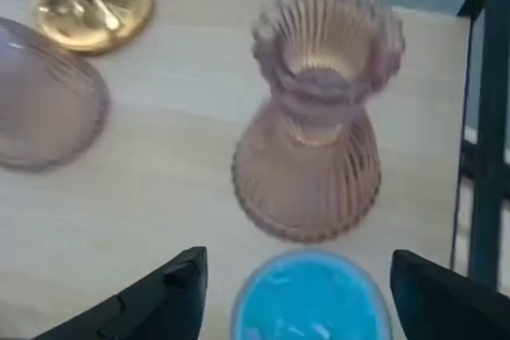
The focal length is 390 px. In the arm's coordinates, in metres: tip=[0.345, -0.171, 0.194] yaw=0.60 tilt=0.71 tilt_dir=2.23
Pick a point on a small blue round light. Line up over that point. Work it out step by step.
Small blue round light: pixel (312, 339)
Going straight down, the gripper lands at: (298, 275)
Error right in the picture: about 0.004 m
Error up in the picture: about -0.020 m
Picture right, in the arm's axes = (cos(yaw), sin(yaw)) = (cos(0.60), sin(0.60)) = (0.825, 0.565)
Picture up, in the arm's axes = (-sin(yaw), cos(yaw)) = (-0.565, 0.825)
Move = error right * picture right + error up * picture up = 0.004 * (0.825, 0.565) + (-0.020) * (-0.565, 0.825) = (0.015, -0.014) m
New position = tip + move = (0.345, -0.171) + (0.015, -0.014) = (0.360, -0.185) m
Distance to move = sqrt(0.015^2 + (-0.014)^2) = 0.021 m
Already lined up (within 0.02 m)? 0.021 >= 0.02, so no
